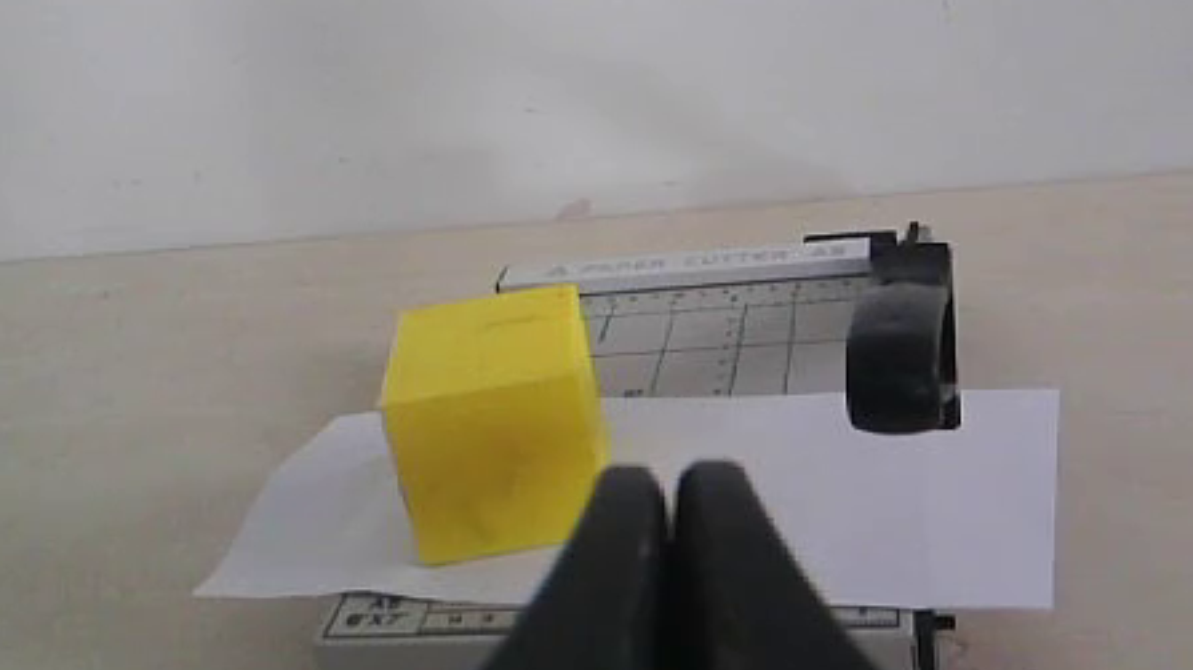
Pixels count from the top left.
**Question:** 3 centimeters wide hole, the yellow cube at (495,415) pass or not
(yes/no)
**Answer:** no

